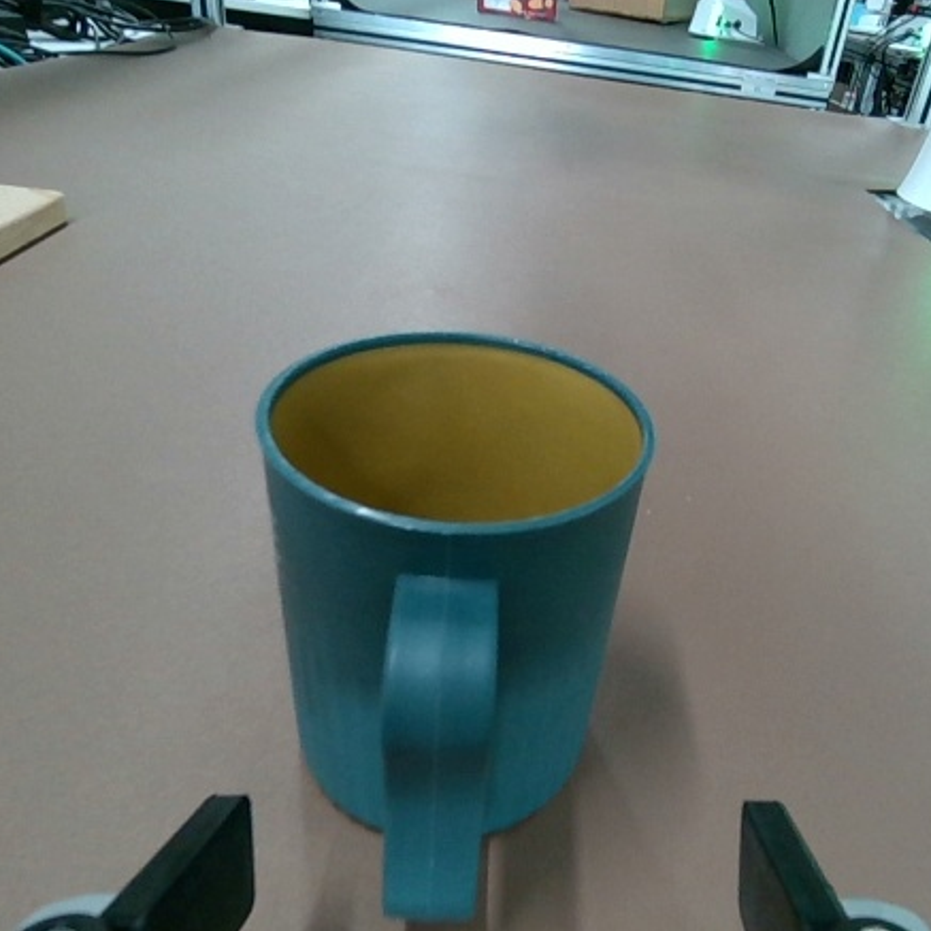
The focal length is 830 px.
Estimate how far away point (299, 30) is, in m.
1.820
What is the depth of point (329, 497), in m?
0.141
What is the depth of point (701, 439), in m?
0.369
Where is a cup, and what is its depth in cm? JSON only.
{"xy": [456, 599], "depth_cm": 14.0}
